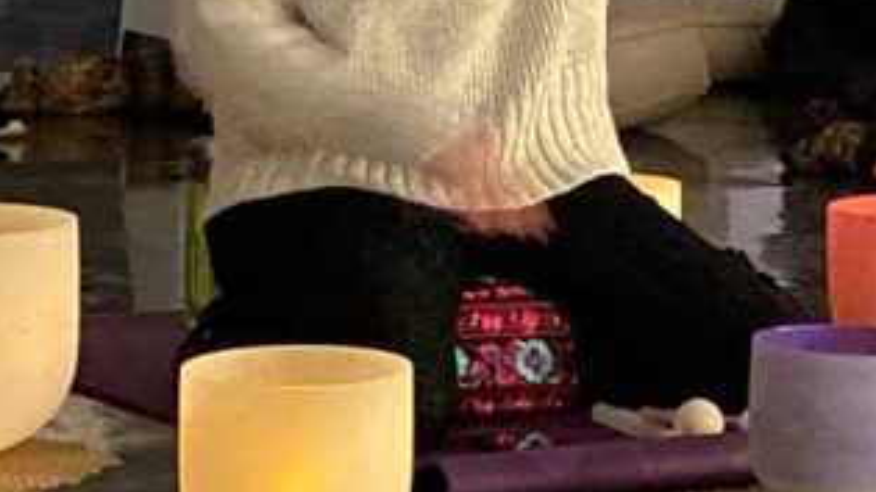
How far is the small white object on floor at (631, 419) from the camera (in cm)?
285.4
